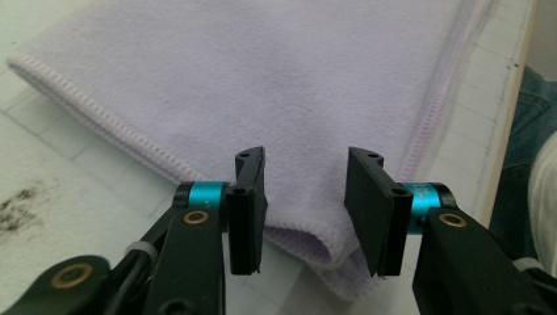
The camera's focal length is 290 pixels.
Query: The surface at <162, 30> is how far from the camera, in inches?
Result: It's about 6.2 inches away.
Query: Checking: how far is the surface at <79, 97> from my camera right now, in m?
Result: 0.130 metres, roughly.
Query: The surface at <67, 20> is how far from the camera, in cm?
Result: Maybe 14.1 centimetres.
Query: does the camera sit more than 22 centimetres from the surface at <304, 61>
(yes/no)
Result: no
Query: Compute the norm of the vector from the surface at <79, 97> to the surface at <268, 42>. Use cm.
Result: About 10.0 centimetres apart.
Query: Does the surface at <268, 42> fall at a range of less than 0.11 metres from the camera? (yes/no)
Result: no
